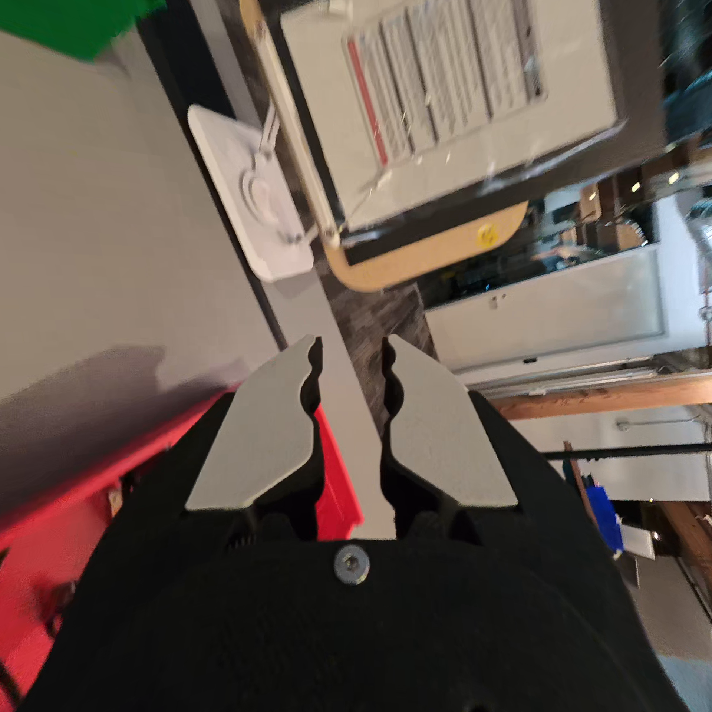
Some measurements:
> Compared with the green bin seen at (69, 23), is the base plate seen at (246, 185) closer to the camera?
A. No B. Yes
A
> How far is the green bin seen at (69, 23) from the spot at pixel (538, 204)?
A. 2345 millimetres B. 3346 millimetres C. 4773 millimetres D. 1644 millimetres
C
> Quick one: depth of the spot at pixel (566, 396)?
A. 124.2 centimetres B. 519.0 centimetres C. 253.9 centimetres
C
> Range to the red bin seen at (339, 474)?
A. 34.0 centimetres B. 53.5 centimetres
A
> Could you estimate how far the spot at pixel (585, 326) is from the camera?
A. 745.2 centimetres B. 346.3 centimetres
B
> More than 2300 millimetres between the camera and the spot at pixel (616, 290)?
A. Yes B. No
A
